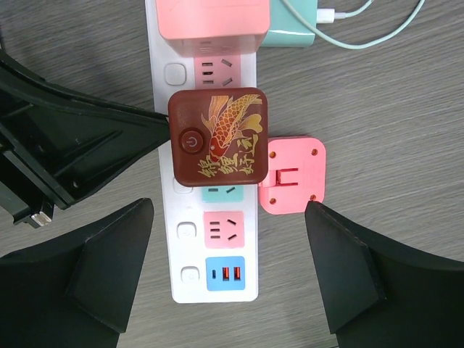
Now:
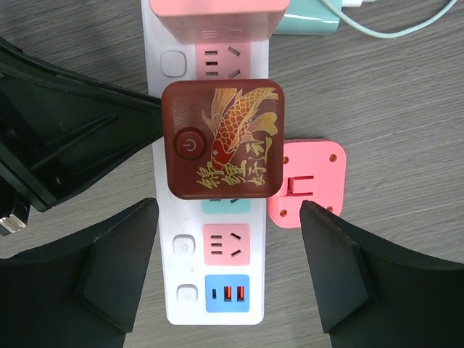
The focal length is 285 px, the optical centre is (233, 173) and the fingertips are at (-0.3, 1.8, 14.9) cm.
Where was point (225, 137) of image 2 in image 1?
[220, 134]
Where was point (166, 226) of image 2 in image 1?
[170, 215]
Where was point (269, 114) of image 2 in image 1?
[255, 116]
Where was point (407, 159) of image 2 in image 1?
[380, 152]
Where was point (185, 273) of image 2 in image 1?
[188, 256]
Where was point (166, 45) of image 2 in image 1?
[168, 58]
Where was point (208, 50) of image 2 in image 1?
[204, 62]
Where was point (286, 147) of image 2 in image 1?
[272, 143]
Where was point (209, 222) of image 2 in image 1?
[208, 210]
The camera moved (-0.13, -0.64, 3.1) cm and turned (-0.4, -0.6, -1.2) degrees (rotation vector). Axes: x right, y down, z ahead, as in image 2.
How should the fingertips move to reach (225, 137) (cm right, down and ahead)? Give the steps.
Match in image 1: (220, 134)
Lens distortion: small
Corrected for the turn = (220, 134) rotated by (0.4, 0.6, 1.2) degrees = (224, 132)
Parallax in y = 132 - 137 = -5 px, too small to triangulate
Estimated depth: about 13.0 cm
Right of the camera = (x - centre x) * depth / focal length = (225 - 233) * 13.0 / 285 = -0.4 cm
Down from the camera = (y - centre y) * depth / focal length = (137 - 173) * 13.0 / 285 = -1.6 cm
From the fingertips = (right, down, depth) - fingertips = (-0.4, -1.6, 13.0) - (-0.3, 1.8, 14.9) = (-0.1, -3.4, -1.9) cm
Between the fingers? no
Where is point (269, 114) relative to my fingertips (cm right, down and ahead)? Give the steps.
Match in image 1: (255, 116)
Lens distortion: small, but the point shifts too little to triangulate reliably
Estimated depth: about 12.9 cm
Right of the camera = (x - centre x) * depth / focal length = (269 - 233) * 12.9 / 285 = 1.6 cm
Down from the camera = (y - centre y) * depth / focal length = (114 - 173) * 12.9 / 285 = -2.7 cm
From the fingertips = (right, down, depth) - fingertips = (1.6, -2.7, 12.9) - (-0.3, 1.8, 14.9) = (1.9, -4.5, -2.0) cm
Between the fingers? no
